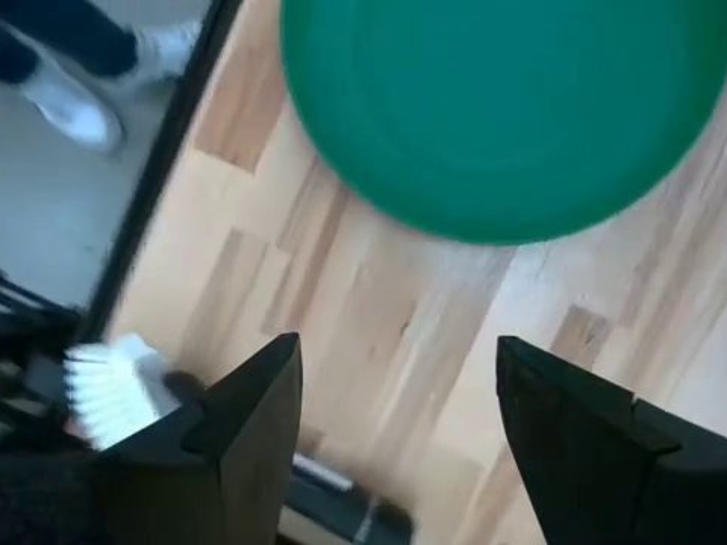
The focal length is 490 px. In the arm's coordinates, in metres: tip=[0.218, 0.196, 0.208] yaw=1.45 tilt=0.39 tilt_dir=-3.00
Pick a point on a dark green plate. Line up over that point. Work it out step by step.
Dark green plate: at (503, 114)
Going straight down, the gripper lands at: (405, 309)
Offset right in the image ≈ 0.060 m
Offset up in the image ≈ 0.121 m
Image right, in the arm's axes = (cos(yaw), sin(yaw)) = (cos(1.45), sin(1.45)) = (0.121, 0.993)
Image up, in the arm's axes = (-sin(yaw), cos(yaw)) = (-0.993, 0.121)
Move = offset right × image right + offset up × image up = 0.060 × (0.121, 0.993) + 0.121 × (-0.993, 0.121) = (-0.113, 0.074) m
New position = tip + move = (0.218, 0.196) + (-0.113, 0.074) = (0.105, 0.270) m
Distance to move = √((-0.113)² + 0.074²) = 0.135 m
Lined up already (within 0.02 m)? 0.135 ≥ 0.02, so no
